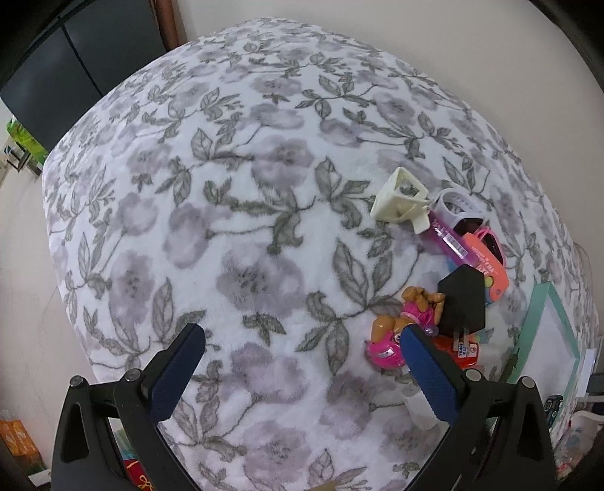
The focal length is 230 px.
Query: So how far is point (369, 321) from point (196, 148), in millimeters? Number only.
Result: 254
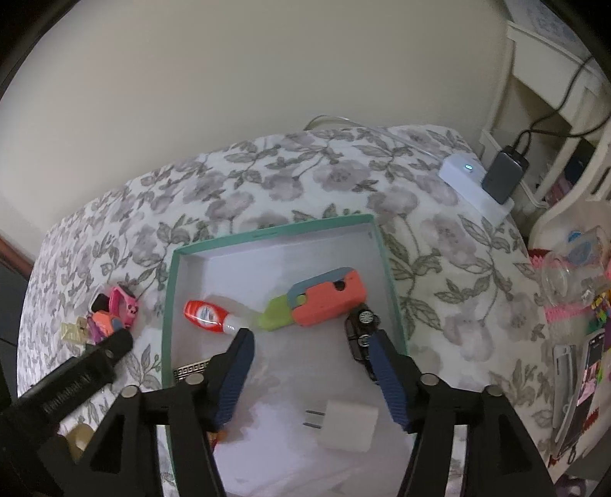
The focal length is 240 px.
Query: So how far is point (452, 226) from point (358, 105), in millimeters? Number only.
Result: 276
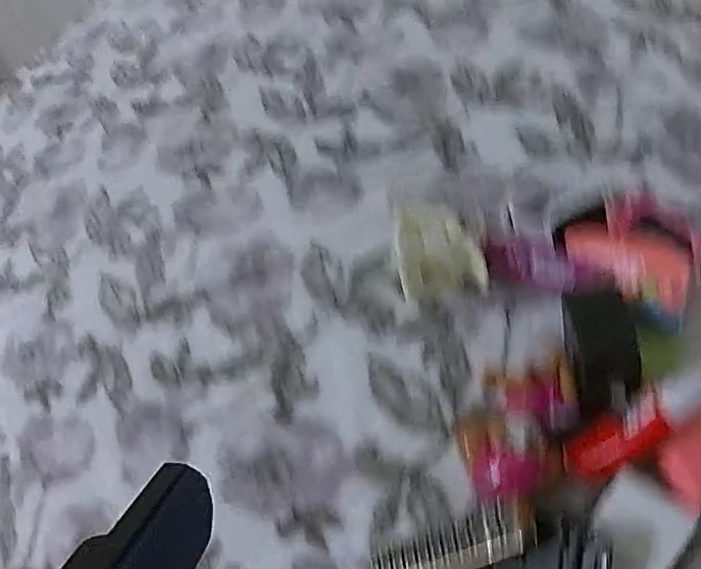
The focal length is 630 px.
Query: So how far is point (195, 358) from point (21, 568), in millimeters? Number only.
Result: 180
